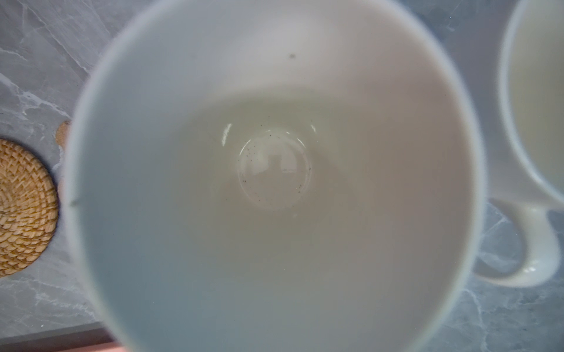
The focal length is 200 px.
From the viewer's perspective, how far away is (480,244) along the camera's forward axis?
17.5cm

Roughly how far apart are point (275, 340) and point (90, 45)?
0.763 ft

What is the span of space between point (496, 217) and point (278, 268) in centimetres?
21.3

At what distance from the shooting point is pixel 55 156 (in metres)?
0.163

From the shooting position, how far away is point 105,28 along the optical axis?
0.162 m

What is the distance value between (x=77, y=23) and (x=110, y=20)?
1.05 inches

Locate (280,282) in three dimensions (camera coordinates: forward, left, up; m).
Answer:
(0.079, -0.002, -0.042)

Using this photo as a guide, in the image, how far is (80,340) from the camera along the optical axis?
16.8 cm

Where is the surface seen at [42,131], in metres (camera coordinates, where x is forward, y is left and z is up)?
(0.163, 0.192, 0.030)

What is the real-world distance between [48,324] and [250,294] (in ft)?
0.731

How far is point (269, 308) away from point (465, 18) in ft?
0.833

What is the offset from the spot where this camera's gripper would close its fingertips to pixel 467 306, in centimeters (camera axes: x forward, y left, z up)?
(8.2, -17.2, -6.3)

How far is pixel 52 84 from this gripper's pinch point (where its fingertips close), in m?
0.226

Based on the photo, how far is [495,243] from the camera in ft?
0.574

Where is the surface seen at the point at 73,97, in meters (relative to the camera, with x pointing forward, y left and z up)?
(0.163, 0.166, 0.056)

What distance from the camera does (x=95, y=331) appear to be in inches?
6.61

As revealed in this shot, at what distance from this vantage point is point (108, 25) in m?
0.162

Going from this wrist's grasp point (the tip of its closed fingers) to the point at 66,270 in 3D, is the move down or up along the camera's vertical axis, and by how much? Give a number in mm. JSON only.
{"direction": "down", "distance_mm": 29}

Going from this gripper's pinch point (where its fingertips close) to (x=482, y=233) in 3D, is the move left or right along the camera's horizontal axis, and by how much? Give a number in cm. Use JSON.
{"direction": "right", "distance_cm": 18.4}

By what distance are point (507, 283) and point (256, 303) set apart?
0.802ft

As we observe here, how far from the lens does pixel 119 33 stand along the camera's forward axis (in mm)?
162

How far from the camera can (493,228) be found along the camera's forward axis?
0.572ft
